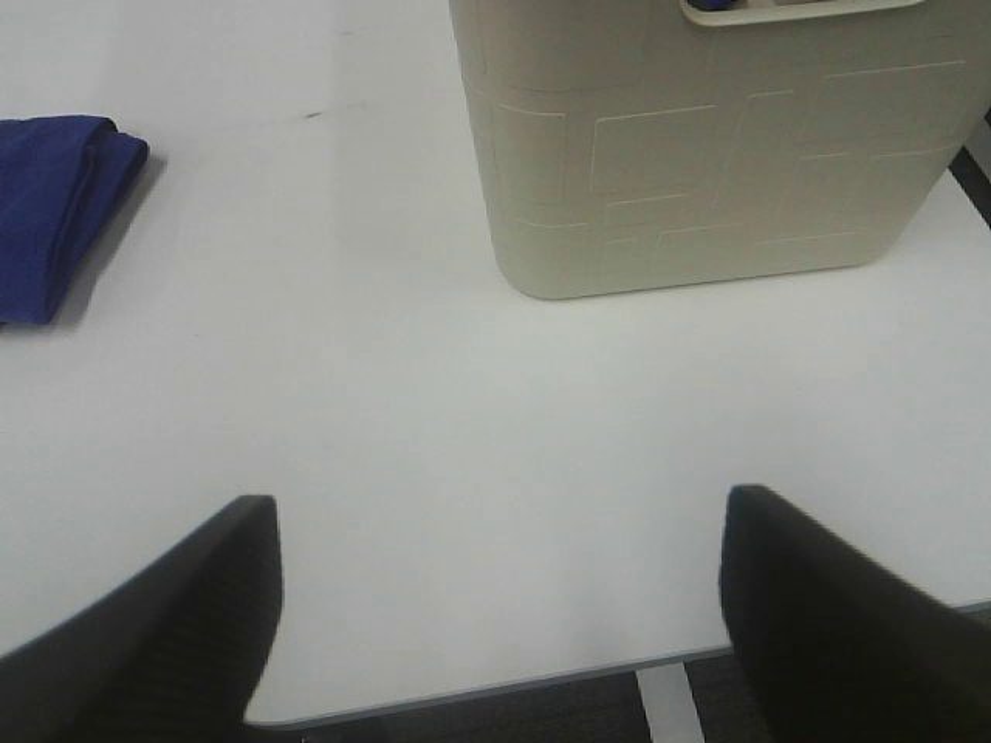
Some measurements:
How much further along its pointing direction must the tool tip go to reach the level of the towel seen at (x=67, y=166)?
about 31.3 cm
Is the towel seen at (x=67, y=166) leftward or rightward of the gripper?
left
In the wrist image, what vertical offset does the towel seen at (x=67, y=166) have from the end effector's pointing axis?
up by 1.4 cm
